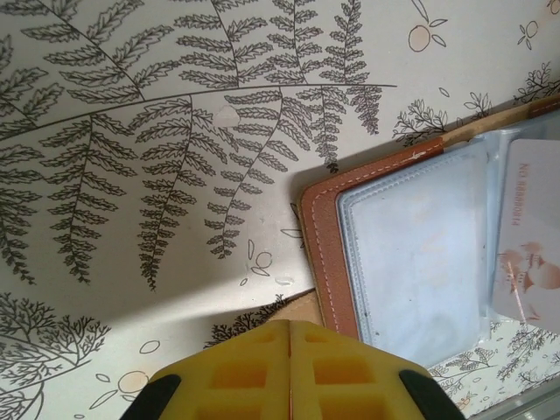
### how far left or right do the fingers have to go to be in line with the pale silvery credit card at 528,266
9.7cm to the right

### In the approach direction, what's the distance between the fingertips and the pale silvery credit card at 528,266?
About 4.3cm

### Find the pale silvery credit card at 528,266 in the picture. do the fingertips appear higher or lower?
Lower

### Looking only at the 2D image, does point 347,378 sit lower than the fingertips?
Yes

